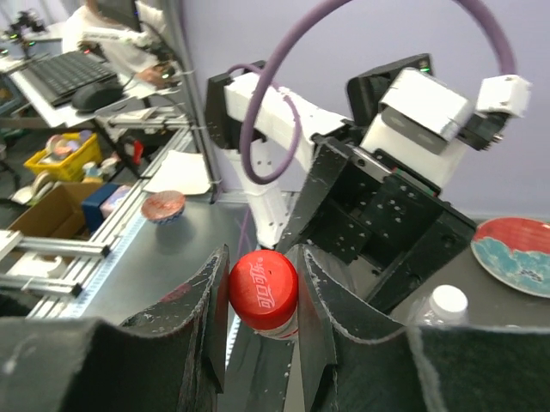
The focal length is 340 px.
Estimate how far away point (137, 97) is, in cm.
64.1
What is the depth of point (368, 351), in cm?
3.3
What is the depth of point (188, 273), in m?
0.78
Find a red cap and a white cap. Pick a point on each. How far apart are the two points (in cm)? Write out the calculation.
Red cap: at (262, 278), depth ~ 10.6 cm
White cap: at (448, 299), depth ~ 41.0 cm
Gap in the image plane ~ 23.4 cm
Depth gap = 41.0 - 10.6 = 30.4 cm
Total distance = sqrt(gap in the image plane**2 + depth gap**2) = sqrt(23.4**2 + 30.4**2) = 38.4 cm
